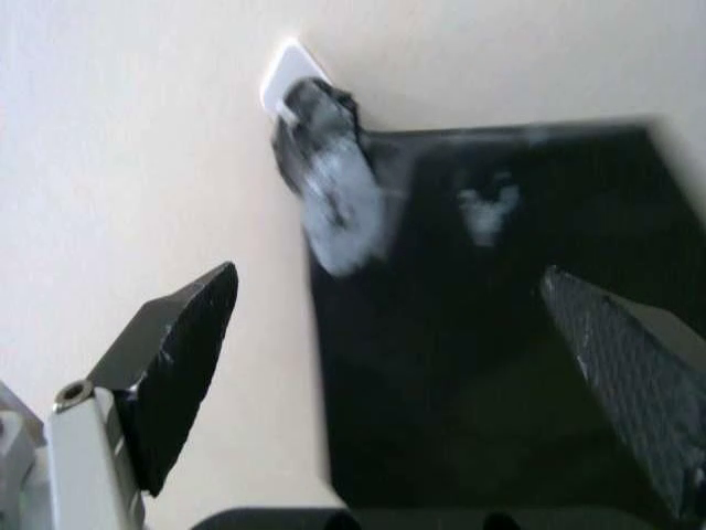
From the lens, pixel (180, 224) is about 38.1cm away.
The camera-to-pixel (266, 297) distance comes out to 37.8cm.
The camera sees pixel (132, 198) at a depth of 38.7cm.
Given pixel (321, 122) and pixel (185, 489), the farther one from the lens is pixel (185, 489).
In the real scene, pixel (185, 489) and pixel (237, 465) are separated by 11.8cm, point to point.
